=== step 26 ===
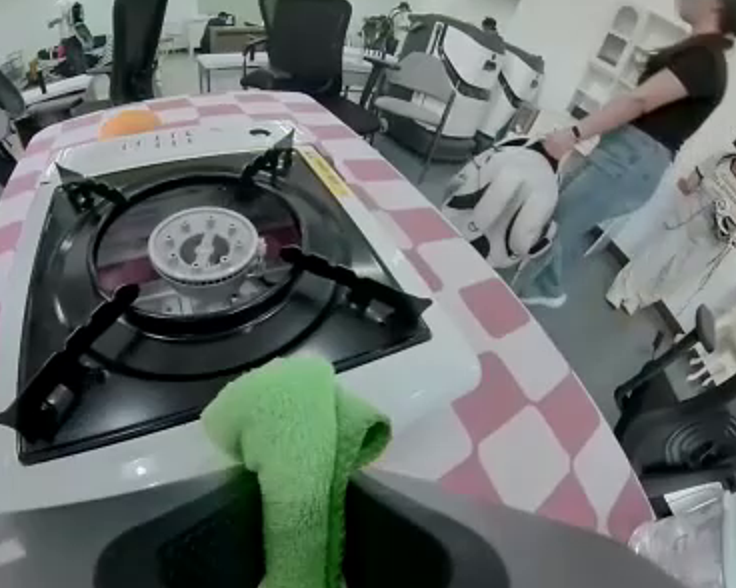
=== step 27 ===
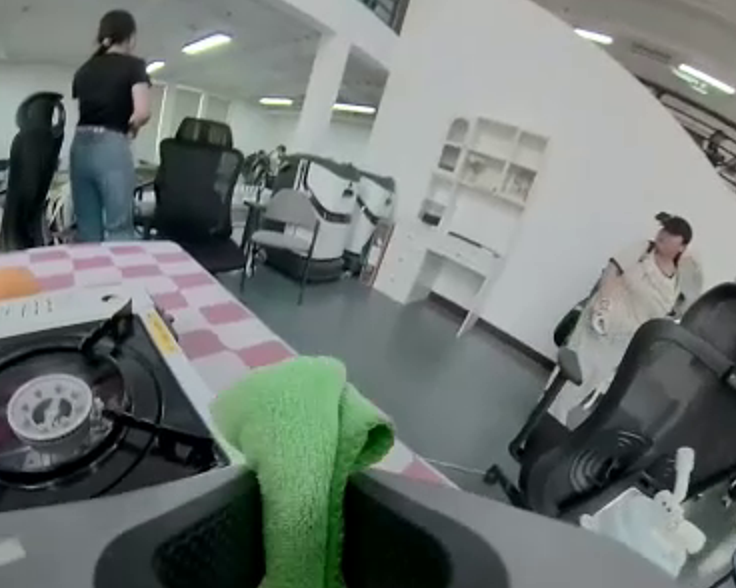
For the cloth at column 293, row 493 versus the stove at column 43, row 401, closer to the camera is the cloth.
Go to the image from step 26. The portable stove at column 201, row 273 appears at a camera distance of 15.0 cm.
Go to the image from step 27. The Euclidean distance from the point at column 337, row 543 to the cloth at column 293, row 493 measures 2.5 cm.
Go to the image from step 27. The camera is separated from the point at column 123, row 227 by 125.9 cm.
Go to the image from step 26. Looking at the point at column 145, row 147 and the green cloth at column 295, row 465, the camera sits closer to the green cloth at column 295, row 465.
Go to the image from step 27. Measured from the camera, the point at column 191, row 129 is 147.2 cm away.
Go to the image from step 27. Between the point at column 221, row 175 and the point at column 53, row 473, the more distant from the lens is the point at column 221, row 175.
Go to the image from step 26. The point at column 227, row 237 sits 18.0 cm from the camera.
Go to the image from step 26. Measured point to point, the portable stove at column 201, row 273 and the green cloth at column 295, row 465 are 12.1 cm apart.
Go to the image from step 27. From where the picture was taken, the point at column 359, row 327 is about 227.3 cm away.
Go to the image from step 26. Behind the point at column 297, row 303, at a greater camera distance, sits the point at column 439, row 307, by 2.9 cm.
